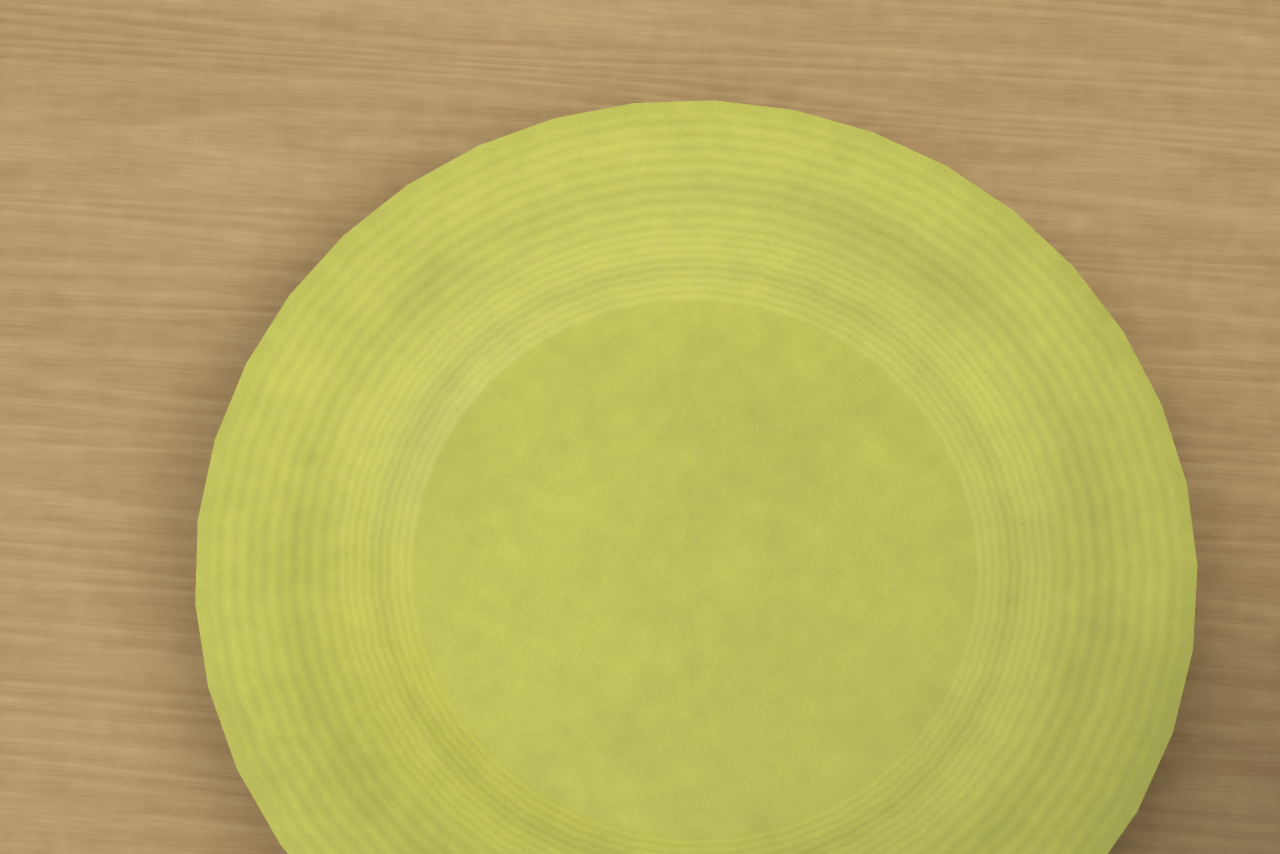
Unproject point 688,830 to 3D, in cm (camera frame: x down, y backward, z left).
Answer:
(9.2, -52.7, -1.1)

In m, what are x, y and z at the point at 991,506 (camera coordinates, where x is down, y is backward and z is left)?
(0.019, -0.552, -0.084)

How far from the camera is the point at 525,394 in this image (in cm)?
56.5

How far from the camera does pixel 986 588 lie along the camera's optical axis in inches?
21.50

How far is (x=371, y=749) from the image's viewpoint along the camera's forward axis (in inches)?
20.73

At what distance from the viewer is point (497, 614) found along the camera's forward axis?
54.5cm

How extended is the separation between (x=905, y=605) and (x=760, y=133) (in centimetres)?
12.5

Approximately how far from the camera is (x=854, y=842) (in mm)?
522

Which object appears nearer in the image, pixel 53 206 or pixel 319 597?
pixel 319 597

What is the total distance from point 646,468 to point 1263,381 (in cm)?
15.5

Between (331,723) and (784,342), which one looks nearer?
(331,723)

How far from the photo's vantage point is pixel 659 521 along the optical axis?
553 mm

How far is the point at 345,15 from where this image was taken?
60.7cm

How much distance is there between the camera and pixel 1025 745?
1.729ft

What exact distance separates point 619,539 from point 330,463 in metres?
0.07

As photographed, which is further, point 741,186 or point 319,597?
point 741,186

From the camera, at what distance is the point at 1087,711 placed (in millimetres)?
528

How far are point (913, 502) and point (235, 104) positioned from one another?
0.667ft

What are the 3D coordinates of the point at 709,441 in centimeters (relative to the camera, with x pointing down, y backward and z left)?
(0.4, -56.0, -1.7)

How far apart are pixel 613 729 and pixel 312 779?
70mm

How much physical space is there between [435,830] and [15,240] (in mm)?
189
